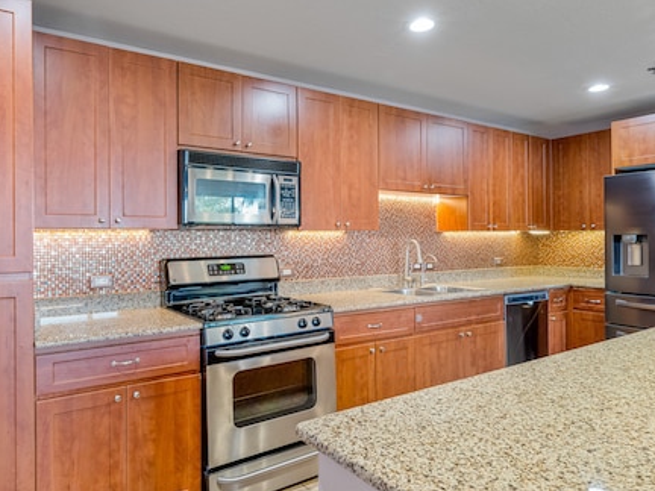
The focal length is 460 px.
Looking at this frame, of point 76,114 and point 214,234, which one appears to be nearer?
point 76,114

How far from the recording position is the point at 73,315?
2.40 meters

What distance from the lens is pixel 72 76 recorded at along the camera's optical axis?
2173 millimetres

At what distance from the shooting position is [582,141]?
4.60m

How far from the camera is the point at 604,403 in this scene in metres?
1.16

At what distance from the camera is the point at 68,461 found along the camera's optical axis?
74.4 inches

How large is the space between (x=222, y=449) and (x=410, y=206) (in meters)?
2.54

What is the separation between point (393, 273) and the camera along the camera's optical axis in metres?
3.93

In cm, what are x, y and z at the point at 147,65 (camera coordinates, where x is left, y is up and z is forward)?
(97, 97, 239)

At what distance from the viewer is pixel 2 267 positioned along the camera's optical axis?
1734 millimetres

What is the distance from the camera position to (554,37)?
2.66 m

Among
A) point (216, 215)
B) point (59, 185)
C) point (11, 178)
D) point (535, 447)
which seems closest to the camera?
point (535, 447)

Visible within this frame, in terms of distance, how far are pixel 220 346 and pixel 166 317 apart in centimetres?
36

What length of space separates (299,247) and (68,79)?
5.87 feet

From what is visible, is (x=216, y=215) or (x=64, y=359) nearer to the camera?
(x=64, y=359)

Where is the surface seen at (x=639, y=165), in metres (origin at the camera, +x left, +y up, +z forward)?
(-2.50, 0.65, 4.00)

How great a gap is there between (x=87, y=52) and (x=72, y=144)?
0.48 meters

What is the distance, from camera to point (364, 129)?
3328 mm

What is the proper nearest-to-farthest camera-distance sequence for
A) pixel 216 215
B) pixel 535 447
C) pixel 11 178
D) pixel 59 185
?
pixel 535 447 < pixel 11 178 < pixel 59 185 < pixel 216 215

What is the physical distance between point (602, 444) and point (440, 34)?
2.25 metres

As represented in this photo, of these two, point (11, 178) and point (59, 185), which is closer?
point (11, 178)

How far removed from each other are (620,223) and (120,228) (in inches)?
148

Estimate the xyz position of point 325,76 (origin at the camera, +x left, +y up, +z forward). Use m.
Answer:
(0.03, 1.17, 3.19)
